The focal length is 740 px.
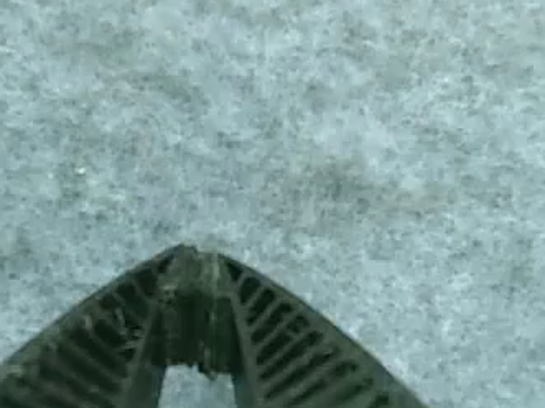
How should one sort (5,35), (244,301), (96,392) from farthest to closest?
(5,35), (244,301), (96,392)

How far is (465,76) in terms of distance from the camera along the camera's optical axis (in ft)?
0.47

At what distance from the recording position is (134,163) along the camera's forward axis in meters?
0.14

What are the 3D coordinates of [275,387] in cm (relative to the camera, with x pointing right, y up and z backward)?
(0.0, -2.3, -9.8)

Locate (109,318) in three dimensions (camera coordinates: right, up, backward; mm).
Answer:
(-23, -16, -107)

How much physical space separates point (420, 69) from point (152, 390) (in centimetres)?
7.9

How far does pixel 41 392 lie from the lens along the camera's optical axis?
92 mm

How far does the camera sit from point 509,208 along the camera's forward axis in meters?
0.14

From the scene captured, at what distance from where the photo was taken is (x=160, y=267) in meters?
0.12

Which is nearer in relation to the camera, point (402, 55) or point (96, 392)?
point (96, 392)

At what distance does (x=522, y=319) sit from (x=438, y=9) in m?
0.06

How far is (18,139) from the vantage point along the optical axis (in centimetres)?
13.7

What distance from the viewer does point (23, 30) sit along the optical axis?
137 mm

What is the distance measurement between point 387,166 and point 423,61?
0.072 ft

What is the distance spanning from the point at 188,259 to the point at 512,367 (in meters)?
0.07

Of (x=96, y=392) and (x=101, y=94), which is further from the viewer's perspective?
(x=101, y=94)

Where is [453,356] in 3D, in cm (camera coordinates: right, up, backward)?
(3.3, -2.8, -14.2)

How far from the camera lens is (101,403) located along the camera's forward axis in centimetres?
9.2

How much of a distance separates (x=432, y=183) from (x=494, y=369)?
0.04 meters

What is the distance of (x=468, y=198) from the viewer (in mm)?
143

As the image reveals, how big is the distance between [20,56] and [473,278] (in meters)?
0.10

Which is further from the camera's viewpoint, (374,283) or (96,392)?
(374,283)

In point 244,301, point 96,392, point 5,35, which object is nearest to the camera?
point 96,392
